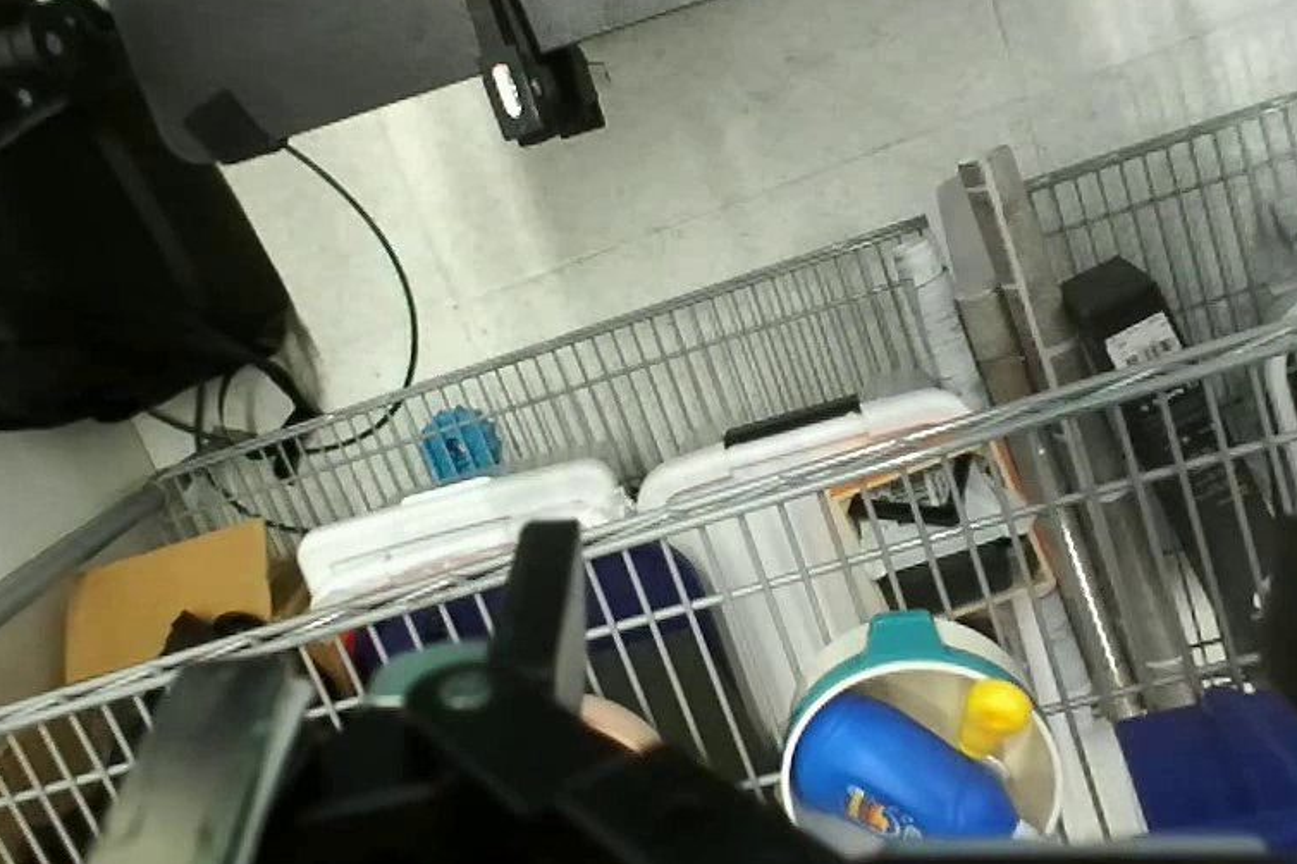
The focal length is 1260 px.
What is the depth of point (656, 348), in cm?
129.5
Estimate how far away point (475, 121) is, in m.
1.27
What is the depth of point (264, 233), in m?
1.33
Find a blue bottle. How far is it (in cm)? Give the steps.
Position in the image: (879, 775)
Endpoints: (800, 736), (1019, 824)
Span in pixels = sqrt((1019 - 800)**2 + (824 - 736)**2) = 236 px
Actual span ~ 10.2 cm
Distance = focal length * actual span / span in pixels = 1260 * 10.2 / 236 = 54.5 cm
